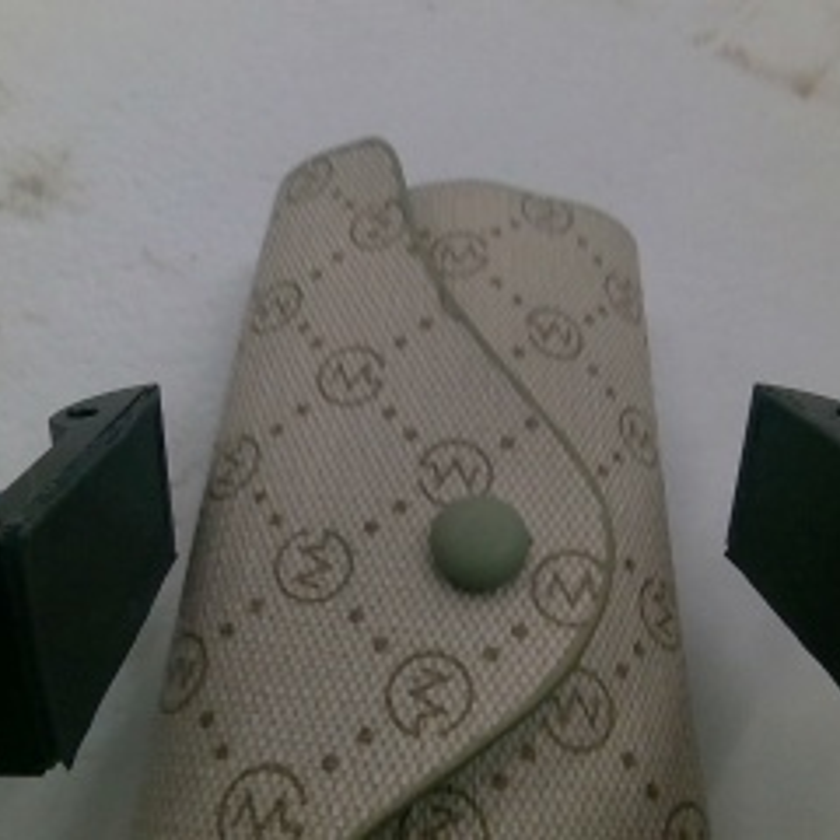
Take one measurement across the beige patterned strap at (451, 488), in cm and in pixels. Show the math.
True span ≈ 5.7 cm
Endpoints: (208, 490), (660, 487)
Span in the image = √((660 − 208)² + (490 − 487)²) = 452 px
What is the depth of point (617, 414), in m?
0.101
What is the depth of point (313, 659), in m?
0.079
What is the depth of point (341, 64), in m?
0.170
